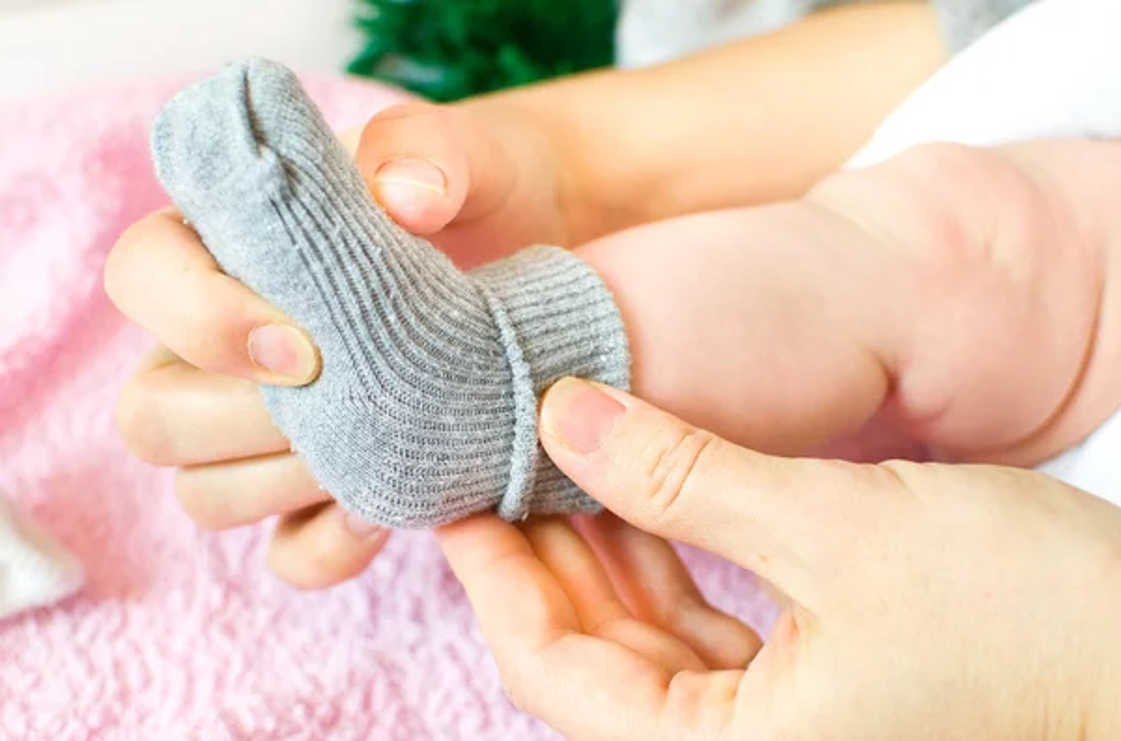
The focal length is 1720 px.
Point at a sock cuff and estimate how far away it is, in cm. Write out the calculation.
Pixel: (548, 353)
Opposite edges: (542, 512), (555, 247)
Size in pixels = sqrt((555 - 542)^2 + (512 - 247)^2) = 265 px
Real size: about 4.9 cm
Depth = focal length * real size / size in pixels = 1720 * 4.9 / 265 = 31.8 cm
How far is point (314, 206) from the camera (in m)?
0.284
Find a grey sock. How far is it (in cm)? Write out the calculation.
Pixel: (385, 314)
Opposite edges: (176, 97), (572, 508)
Size in pixels = sqrt((572 - 176)^2 + (508 - 97)^2) = 571 px
Real size: about 10.0 cm
Depth = focal length * real size / size in pixels = 1720 * 10.0 / 571 = 30.1 cm
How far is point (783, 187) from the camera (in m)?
0.444
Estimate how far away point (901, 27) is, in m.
0.447
